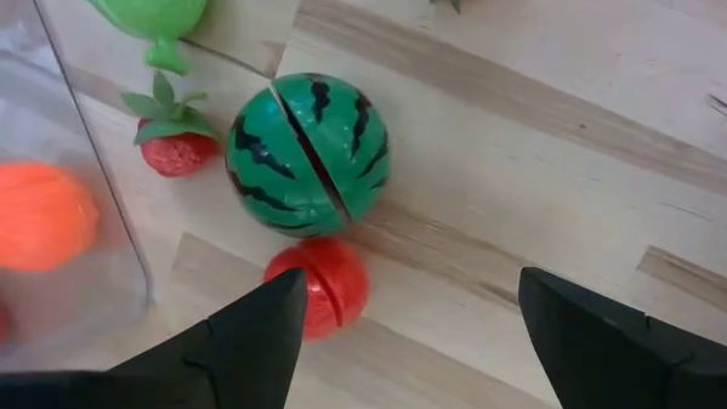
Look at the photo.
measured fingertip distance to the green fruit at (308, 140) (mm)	59
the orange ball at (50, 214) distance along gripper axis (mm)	70
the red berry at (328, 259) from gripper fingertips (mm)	59
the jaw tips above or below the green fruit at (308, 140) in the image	below
